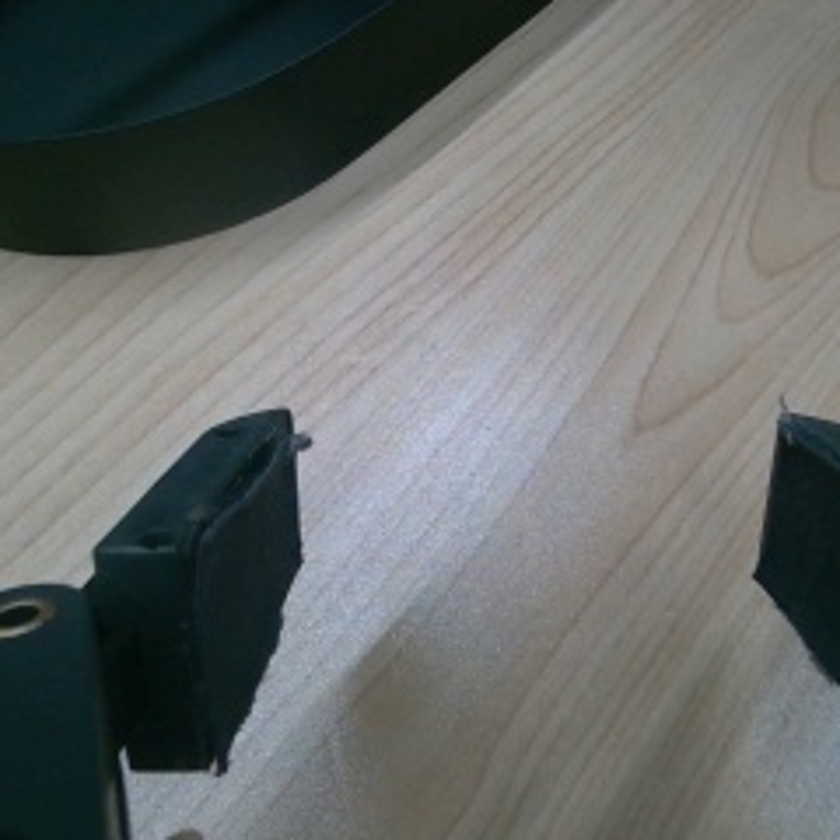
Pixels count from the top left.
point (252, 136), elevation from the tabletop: 1.9 centimetres
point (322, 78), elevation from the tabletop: 2.3 centimetres
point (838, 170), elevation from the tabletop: 0.0 centimetres
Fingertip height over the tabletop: 1.8 centimetres
